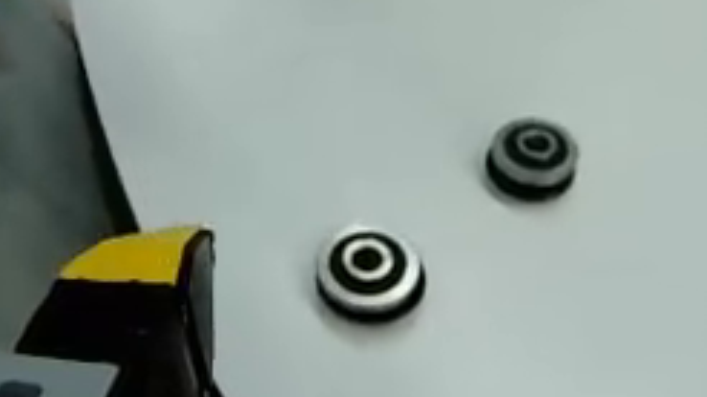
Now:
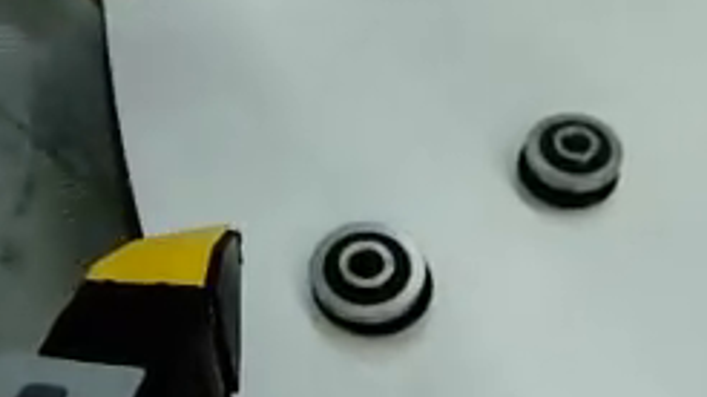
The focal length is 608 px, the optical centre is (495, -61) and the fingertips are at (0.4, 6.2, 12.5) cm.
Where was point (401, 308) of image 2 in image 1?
[398, 299]
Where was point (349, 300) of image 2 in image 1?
[352, 291]
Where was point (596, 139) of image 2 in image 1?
[554, 140]
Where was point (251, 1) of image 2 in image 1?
[214, 23]
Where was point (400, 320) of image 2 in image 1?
[398, 310]
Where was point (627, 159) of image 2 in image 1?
[583, 157]
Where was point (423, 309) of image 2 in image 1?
[418, 299]
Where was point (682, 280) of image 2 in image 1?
[644, 262]
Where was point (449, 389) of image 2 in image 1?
[447, 375]
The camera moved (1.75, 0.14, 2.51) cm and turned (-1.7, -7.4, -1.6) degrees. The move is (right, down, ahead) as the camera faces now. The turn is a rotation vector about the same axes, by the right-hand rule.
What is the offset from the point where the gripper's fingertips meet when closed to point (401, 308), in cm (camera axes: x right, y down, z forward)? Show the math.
Same point in image 1: (398, 299)
Lens distortion: large, but it mostly cancels out here
Corrected for the turn = (398, 299) rotated by (1.7, 7.4, 1.6) degrees = (469, 269)
Disparity in x = 469 - 401 = 68 px
Pixels from centre = 469 - 495 = -26 px
Depth = (focal length * move right - pixels from centre * move ahead) / disparity = (608 * 1.75 - (-26) * 2.51) / 68 = (1064 - (-65.26)) / 68 = 1129.26 / 68 = 16.6 cm
Right of the camera ≈ -3.0 cm
Down from the camera ≈ 11.7 cm
From the fingertips = (right, down, depth) - fingertips = (-3.0, 11.7, 16.6) - (0.4, 6.2, 12.5) = (-3.4, 5.5, 4.1) cm
Is that point where the fingertips would close? no
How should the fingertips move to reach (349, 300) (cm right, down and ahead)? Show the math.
Same point in image 1: (352, 291)
Lens distortion: large, but it mostly cancels out here
Corrected for the turn = (352, 291) rotated by (1.7, 7.4, 1.6) degrees = (425, 257)
Disparity in x = 425 - 349 = 76 px
Pixels from centre = 425 - 495 = -70 px
Depth = (focal length * move right - pixels from centre * move ahead) / disparity = (608 * 1.75 - (-70) * 2.51) / 76 = (1064 - (-175.7)) / 76 = 1239.7 / 76 = 16.3 cm
Right of the camera ≈ -4.6 cm
Down from the camera ≈ 11.3 cm
From the fingertips = (right, down, depth) - fingertips = (-4.6, 11.3, 16.3) - (0.4, 6.2, 12.5) = (-5.0, 5.1, 3.8) cm
Is that point where the fingertips would close? no
